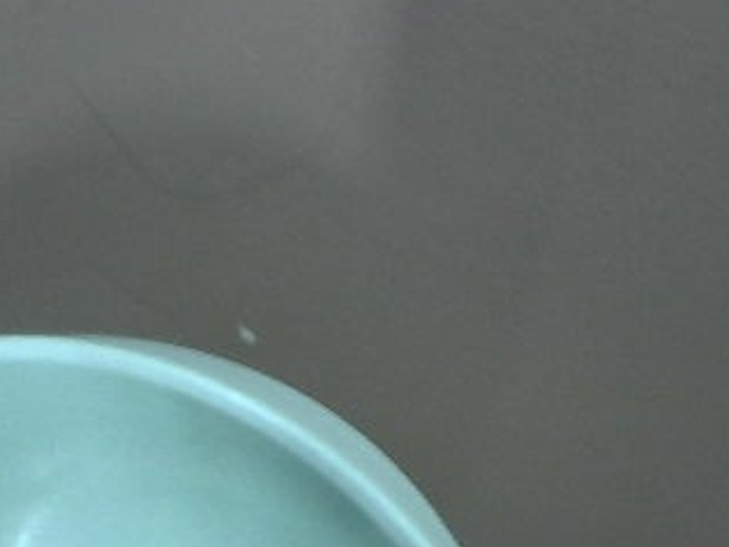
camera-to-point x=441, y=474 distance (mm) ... 202
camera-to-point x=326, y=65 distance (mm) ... 193
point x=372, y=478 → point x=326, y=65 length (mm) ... 74
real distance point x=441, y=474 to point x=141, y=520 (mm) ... 55
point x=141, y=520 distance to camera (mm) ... 198
